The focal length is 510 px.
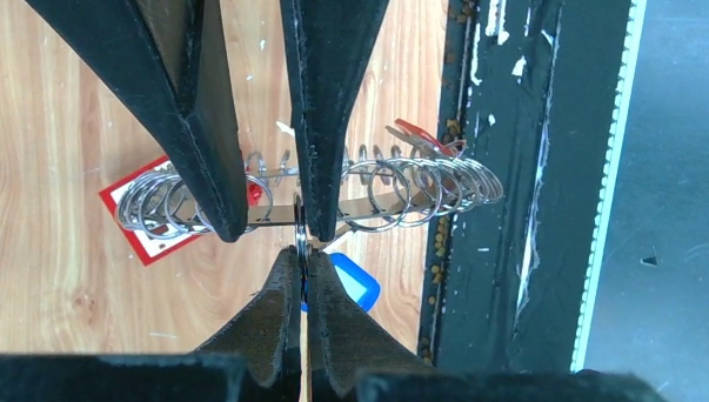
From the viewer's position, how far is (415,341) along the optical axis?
43.6 centimetres

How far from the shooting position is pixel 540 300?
0.439 meters

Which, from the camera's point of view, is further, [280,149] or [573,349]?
[573,349]

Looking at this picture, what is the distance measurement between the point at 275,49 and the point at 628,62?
27.4cm

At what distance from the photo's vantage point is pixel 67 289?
388mm

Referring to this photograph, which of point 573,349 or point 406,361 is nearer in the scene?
point 406,361

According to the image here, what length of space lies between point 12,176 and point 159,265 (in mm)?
131

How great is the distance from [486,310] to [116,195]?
0.308m

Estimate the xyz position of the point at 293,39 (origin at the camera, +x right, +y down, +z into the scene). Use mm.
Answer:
(-10, -25, 79)

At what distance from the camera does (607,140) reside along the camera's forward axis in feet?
1.385

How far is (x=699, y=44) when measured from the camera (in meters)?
0.418

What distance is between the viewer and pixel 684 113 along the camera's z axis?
427 mm

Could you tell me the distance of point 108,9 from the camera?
70 mm

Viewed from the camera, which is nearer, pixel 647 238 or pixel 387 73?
pixel 387 73

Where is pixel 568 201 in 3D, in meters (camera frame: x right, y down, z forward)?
(0.172, 0.000, 0.426)

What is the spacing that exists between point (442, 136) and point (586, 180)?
0.398 feet

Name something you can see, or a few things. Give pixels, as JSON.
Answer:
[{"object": "grey band", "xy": [379, 200]}, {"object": "thin metal ring", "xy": [302, 233]}, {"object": "blue-tagged key", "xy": [355, 282]}]

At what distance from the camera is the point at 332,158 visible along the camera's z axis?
0.327 ft
